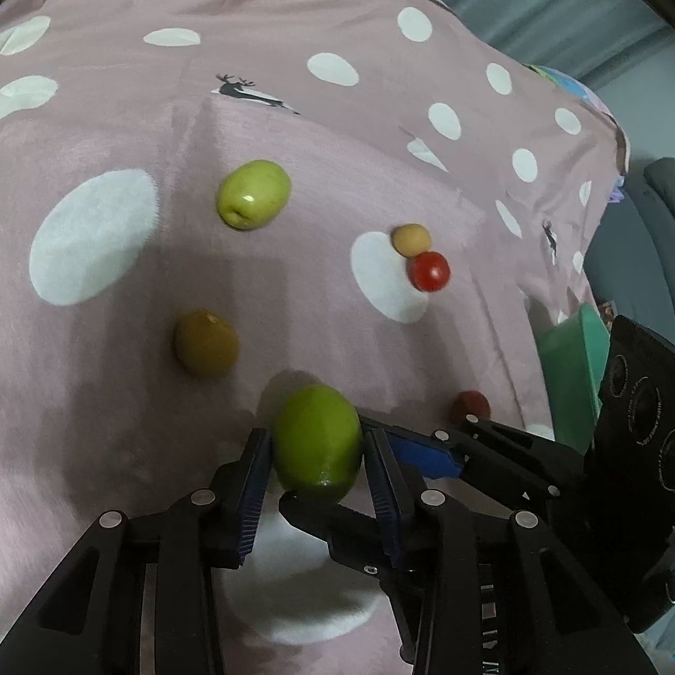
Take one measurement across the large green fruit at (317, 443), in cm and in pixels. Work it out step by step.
Real span ≈ 3.2 cm
Edge pixels: (273, 445), (360, 442)
Span in pixels = √((360 − 273)² + (445 − 442)²) = 87 px
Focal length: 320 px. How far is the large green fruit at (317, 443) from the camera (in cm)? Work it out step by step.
Distance = focal length × real span / span in pixels = 320 × 3.2 / 87 = 11.8 cm
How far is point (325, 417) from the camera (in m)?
0.115
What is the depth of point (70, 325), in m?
0.092
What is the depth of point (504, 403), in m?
0.214
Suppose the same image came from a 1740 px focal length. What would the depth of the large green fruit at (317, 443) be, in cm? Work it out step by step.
Distance = focal length × real span / span in pixels = 1740 × 3.2 / 87 = 64.0 cm
